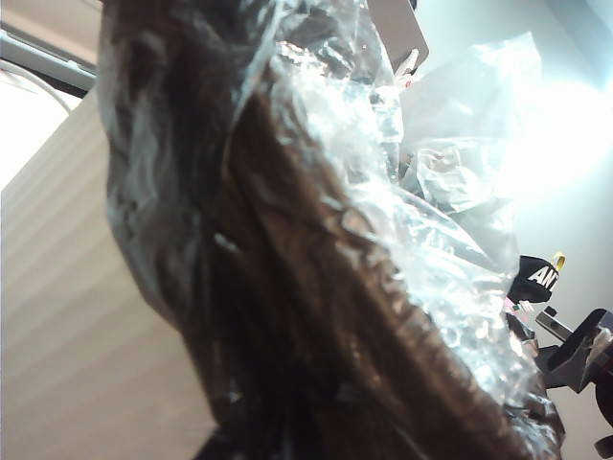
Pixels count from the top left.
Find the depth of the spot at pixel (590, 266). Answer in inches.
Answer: 177.0 inches
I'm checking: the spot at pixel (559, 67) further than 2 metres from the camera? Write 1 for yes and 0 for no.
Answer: 1
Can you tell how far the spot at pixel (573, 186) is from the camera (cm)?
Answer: 456.0 centimetres
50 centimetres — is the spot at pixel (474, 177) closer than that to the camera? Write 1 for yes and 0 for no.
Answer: 1
